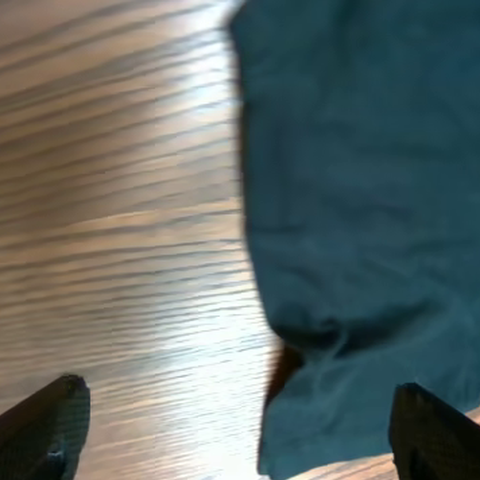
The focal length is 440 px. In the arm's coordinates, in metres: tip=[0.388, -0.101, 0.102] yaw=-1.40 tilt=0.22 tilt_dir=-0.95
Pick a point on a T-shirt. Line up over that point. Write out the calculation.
T-shirt: at (459, 120)
Going straight down, the gripper lands at: (192, 233)
Error right in the image ≈ 0.124 m
Error up in the image ≈ 0.049 m
Image right, in the arm's axes = (cos(yaw), sin(yaw)) = (cos(-1.40), sin(-1.40)) = (0.170, -0.985)
Image up, in the arm's axes = (-sin(yaw), cos(yaw)) = (0.985, 0.170)
Move = error right × image right + error up × image up = 0.124 × (0.170, -0.985) + 0.049 × (0.985, 0.170) = (0.069, -0.114) m
New position = tip + move = (0.388, -0.101) + (0.069, -0.114) = (0.457, -0.215) m
Distance to move = √(0.069² + (-0.114)²) = 0.133 m
Lined up already (within 0.02 m)? 0.133 ≥ 0.02, so no
